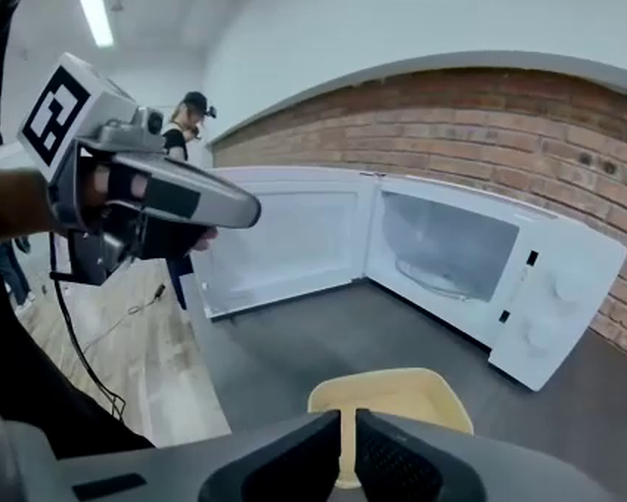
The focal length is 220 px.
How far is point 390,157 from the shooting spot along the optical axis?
0.889m

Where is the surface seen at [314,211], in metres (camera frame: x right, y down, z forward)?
(0.002, -0.072, 0.419)

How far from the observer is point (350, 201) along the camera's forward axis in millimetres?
443

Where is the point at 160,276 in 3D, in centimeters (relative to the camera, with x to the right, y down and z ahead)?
(-173.6, 22.0, 231.8)

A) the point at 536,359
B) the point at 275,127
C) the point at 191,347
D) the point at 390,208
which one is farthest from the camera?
the point at 275,127

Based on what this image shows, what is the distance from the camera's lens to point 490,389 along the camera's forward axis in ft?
0.728

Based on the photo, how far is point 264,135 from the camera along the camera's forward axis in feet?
6.015

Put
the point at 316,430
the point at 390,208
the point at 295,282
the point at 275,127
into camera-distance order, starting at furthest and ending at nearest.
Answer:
1. the point at 275,127
2. the point at 390,208
3. the point at 295,282
4. the point at 316,430

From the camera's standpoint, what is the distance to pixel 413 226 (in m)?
0.601

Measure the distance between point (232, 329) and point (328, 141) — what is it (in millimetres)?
1131

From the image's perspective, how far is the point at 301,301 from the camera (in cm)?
44.8

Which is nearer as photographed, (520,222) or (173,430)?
(520,222)

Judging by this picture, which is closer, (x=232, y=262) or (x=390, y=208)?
(x=232, y=262)

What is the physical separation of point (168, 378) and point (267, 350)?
1.236 m

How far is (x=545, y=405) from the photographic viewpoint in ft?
0.562

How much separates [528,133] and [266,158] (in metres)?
1.781

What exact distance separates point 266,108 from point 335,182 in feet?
4.684

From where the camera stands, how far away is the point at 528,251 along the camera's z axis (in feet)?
0.753

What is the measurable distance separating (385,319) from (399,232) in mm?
274

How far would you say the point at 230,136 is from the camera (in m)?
2.613

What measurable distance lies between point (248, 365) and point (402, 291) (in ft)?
1.090

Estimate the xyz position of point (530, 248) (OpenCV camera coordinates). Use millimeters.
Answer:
(295, -19, 227)
